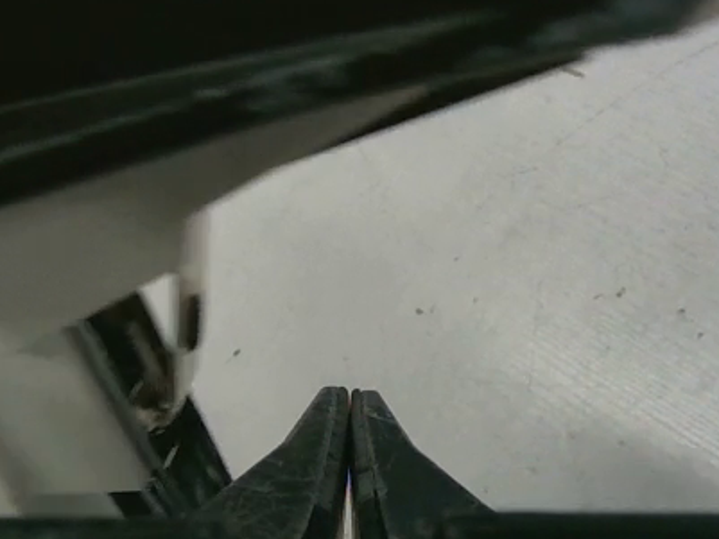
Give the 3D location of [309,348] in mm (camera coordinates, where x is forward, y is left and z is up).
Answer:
(332, 24, -37)

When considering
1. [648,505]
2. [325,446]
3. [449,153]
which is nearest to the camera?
[325,446]

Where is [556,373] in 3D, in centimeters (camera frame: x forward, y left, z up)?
(27.6, -7.8, -4.1)

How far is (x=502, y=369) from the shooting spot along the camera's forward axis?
286mm

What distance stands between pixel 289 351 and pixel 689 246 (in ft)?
0.59

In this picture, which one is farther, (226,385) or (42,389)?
(226,385)

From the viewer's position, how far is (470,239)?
31.8 centimetres

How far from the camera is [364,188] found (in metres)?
0.36

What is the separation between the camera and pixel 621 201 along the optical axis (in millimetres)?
294

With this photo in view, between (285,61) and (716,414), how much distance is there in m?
0.24

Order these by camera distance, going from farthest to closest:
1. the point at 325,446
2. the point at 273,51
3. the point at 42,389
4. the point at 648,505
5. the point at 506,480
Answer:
the point at 506,480 → the point at 648,505 → the point at 325,446 → the point at 42,389 → the point at 273,51

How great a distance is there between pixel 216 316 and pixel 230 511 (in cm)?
29.2

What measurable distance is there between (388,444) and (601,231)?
0.698ft

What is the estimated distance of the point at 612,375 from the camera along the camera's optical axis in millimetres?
266

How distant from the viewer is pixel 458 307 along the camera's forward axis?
1.007 ft

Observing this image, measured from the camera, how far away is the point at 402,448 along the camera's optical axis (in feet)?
0.34

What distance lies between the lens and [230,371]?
1.141 feet

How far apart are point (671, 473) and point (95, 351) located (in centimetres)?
22.2

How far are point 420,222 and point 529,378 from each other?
9.3 cm

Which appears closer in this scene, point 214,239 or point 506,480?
point 506,480

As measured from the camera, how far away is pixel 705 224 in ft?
0.90

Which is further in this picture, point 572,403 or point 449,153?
point 449,153

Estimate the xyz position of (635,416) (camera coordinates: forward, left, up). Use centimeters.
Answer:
(25.6, -10.2, -5.4)
